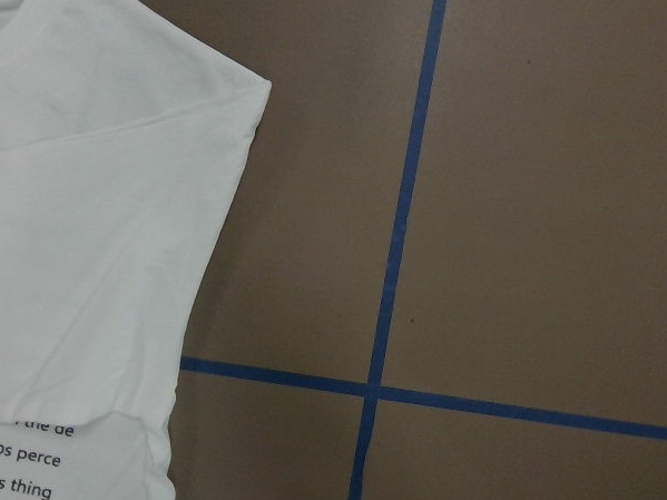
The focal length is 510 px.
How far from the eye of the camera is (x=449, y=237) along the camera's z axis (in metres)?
0.389

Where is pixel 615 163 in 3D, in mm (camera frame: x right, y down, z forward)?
(216, -67, 396)

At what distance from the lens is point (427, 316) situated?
0.389m

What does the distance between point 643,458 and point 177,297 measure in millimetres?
375

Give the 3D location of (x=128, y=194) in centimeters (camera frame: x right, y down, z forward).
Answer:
(-15.0, -4.1, 37.5)

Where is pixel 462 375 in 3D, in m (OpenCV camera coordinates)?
(0.097, 0.095, 0.391)

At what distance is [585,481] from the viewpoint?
0.398 meters

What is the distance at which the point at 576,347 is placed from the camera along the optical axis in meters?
0.396

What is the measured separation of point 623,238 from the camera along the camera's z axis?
1.302 feet

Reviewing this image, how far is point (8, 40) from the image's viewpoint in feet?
1.208

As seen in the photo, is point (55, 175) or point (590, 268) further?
point (590, 268)

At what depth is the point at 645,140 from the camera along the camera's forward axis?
0.397 meters

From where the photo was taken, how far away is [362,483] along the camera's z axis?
0.388 meters

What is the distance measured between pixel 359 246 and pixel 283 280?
0.062 m

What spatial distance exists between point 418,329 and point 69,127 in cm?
29.7

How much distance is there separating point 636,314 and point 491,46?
0.233m

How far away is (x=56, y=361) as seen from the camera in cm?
37.1

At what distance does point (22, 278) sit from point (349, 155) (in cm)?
25.4

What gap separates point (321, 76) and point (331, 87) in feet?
0.036
